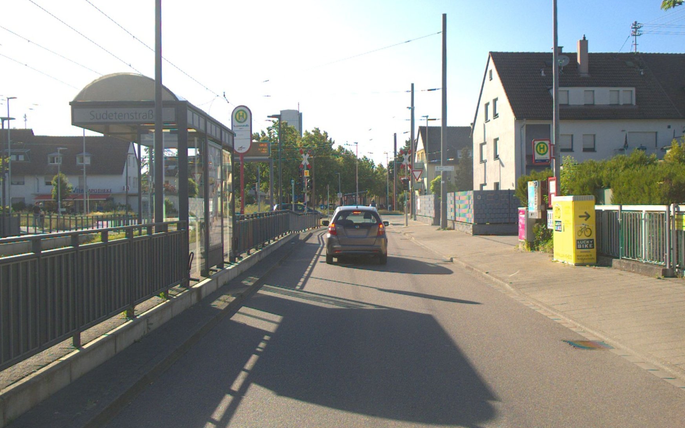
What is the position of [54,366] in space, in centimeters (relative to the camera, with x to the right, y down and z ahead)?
(-222, 112, 496)

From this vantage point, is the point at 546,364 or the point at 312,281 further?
the point at 312,281

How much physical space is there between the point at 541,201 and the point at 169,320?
1267 centimetres

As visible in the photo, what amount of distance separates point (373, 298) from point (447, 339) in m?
3.62

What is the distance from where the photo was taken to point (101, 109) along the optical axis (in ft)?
31.4

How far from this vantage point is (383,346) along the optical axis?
705 centimetres

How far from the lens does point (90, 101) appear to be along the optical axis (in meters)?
9.53

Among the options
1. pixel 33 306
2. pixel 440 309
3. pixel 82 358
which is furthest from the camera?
pixel 440 309

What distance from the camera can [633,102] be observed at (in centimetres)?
4150

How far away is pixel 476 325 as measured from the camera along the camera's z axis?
8.37 meters

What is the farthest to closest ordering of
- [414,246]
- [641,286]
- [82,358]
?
[414,246] → [641,286] → [82,358]

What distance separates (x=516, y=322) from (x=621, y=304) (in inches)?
75.2

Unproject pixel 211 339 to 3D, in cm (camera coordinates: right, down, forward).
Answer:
(-151, 137, 736)

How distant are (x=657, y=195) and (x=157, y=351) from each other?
1014 cm

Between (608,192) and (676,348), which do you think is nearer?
(676,348)

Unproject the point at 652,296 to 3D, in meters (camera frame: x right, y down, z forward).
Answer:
(4.81, 1.22, 9.74)

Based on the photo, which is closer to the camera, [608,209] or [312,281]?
[312,281]

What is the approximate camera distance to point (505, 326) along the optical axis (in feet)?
27.2

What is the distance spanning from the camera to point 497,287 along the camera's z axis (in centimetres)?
1253

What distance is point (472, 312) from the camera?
9423 millimetres

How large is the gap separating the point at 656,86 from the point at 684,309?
39.9 meters

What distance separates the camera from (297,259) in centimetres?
1795

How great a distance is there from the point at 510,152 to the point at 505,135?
140 centimetres
